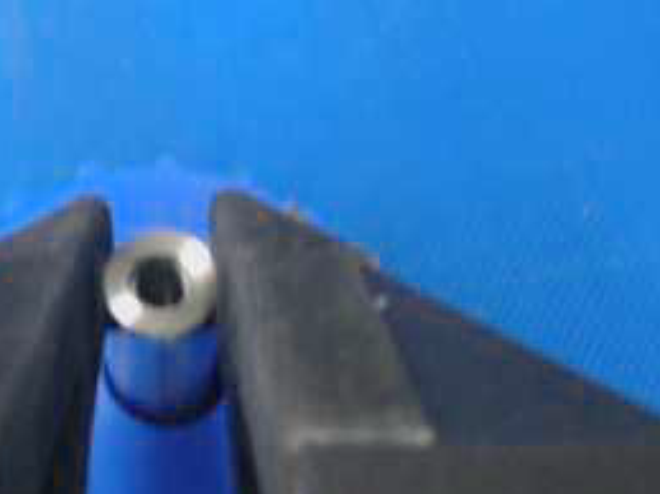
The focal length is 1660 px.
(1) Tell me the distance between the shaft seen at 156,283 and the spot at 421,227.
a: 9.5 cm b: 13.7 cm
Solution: a: 9.5 cm
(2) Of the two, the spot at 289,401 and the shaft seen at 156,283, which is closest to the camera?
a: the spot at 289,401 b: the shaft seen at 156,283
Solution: a: the spot at 289,401
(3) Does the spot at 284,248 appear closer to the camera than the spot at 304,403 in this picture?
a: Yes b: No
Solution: b: No
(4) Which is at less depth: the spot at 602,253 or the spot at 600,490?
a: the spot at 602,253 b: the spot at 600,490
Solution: b: the spot at 600,490
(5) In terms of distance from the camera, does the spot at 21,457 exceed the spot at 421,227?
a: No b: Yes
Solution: a: No
